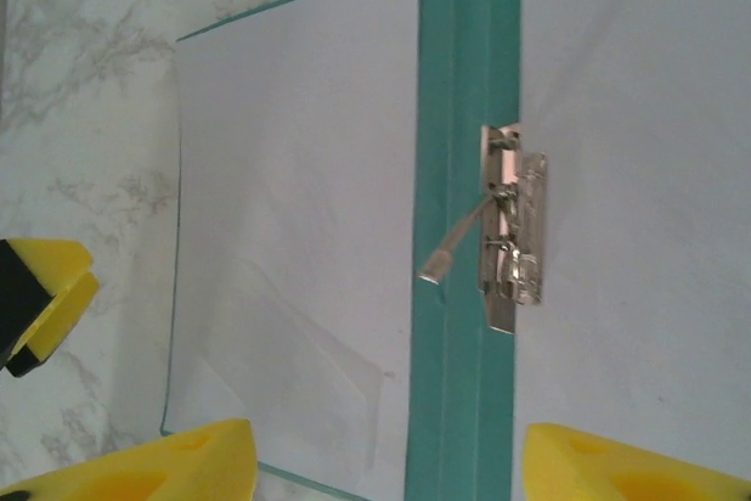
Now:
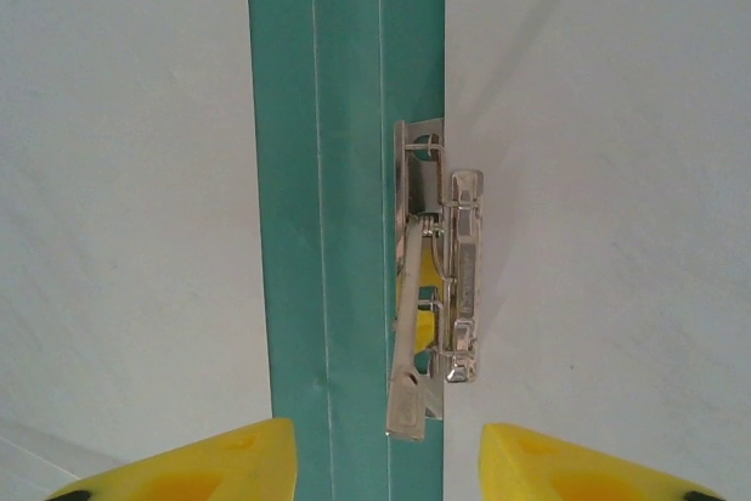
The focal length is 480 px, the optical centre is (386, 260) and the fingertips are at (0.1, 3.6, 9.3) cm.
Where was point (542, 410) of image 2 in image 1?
[597, 338]
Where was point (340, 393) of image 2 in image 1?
[451, 308]
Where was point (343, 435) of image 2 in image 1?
[451, 338]
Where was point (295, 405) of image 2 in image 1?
[424, 314]
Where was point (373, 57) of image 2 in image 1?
[480, 91]
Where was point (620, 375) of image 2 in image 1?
[673, 316]
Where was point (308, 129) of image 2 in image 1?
[443, 138]
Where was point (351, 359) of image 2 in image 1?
[458, 286]
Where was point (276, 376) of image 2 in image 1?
[415, 293]
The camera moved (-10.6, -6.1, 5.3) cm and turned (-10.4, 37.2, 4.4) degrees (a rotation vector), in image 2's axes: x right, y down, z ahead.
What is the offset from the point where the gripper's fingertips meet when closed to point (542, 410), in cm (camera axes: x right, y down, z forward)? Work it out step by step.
Match in image 1: (597, 338)
Lens distortion: small
Without the rotation = (597, 338) rotated by (10.4, -37.2, -4.4) degrees = (272, 242)
Shift in x = 272 - 542 = -270 px
Pixels from centre = 272 - 386 = -114 px
Depth = (focal length * move right - pixels from centre * move ahead) / shift = (480 * (-10.6) - (-114) * 5.3) / (-270) = (-5088 - (-604.2)) / (-270) = -4483.8 / (-270) = 16.6 cm
Right of the camera = (x - centre x) * depth / focal length = (542 - 386) * 16.6 / 480 = 5.4 cm
Down from the camera = (y - centre y) * depth / focal length = (410 - 260) * 16.6 / 480 = 5.2 cm
From the fingertips = (right, down, depth) - fingertips = (5.4, 5.2, 16.6) - (0.1, 3.6, 9.3) = (5.3, 1.6, 7.3) cm
Is that point where the fingertips would close? no
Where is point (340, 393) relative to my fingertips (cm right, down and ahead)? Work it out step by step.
Match in image 1: (451, 308)
Lens distortion: small
Without the rotation = (451, 308) rotated by (10.4, -37.2, -4.4) degrees = (115, 226)
Shift in x = 115 - 340 = -225 px
Pixels from centre = 115 - 386 = -271 px
Depth = (focal length * move right - pixels from centre * move ahead) / shift = (480 * (-10.6) - (-271) * 5.3) / (-225) = (-5088 - (-1436.3)) / (-225) = -3651.7 / (-225) = 16.2 cm
Right of the camera = (x - centre x) * depth / focal length = (340 - 386) * 16.2 / 480 = -1.6 cm
Down from the camera = (y - centre y) * depth / focal length = (393 - 260) * 16.2 / 480 = 4.5 cm
From the fingertips = (right, down, depth) - fingertips = (-1.6, 4.5, 16.2) - (0.1, 3.6, 9.3) = (-1.7, 0.9, 6.9) cm
Is that point where the fingertips would close? no
